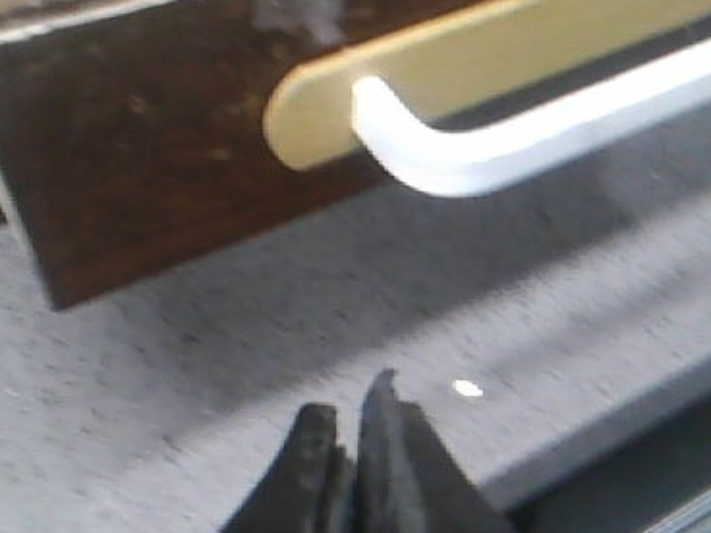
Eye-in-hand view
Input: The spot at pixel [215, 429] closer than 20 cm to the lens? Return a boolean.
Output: false
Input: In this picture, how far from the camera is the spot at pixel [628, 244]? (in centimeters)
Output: 37.2 cm
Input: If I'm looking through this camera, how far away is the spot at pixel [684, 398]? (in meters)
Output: 0.354 m
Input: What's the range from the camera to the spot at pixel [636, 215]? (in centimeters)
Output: 38.2 cm
